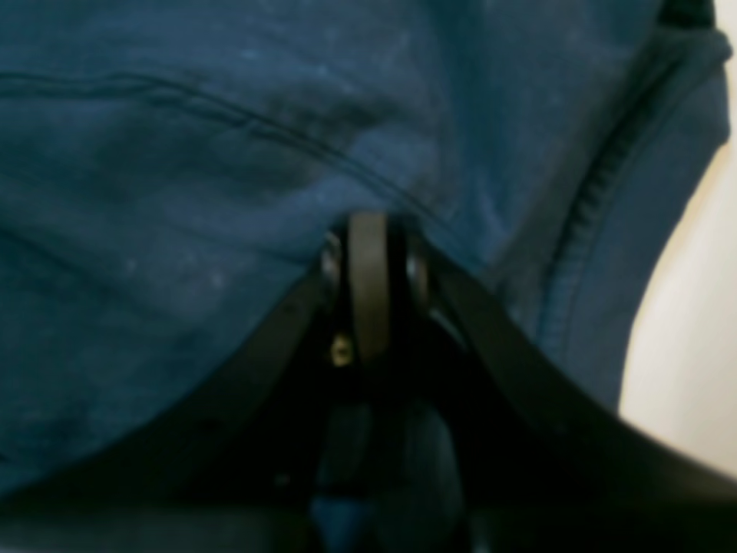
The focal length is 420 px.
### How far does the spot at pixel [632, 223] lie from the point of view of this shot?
around 10.8 centimeters

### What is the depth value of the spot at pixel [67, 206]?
around 11.3 centimeters

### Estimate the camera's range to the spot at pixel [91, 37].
around 11.1 centimeters

